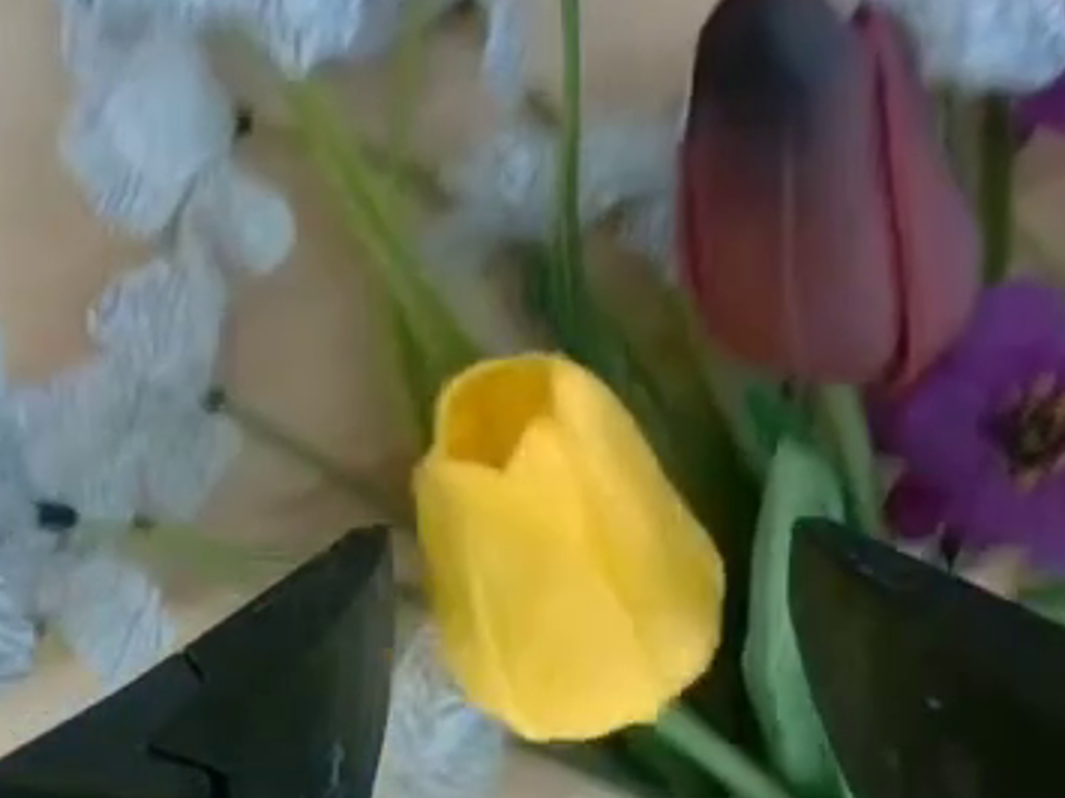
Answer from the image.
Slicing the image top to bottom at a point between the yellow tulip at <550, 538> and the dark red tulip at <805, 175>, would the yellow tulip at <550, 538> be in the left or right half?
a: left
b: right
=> a
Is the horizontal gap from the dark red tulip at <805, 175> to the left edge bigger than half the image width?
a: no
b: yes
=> b
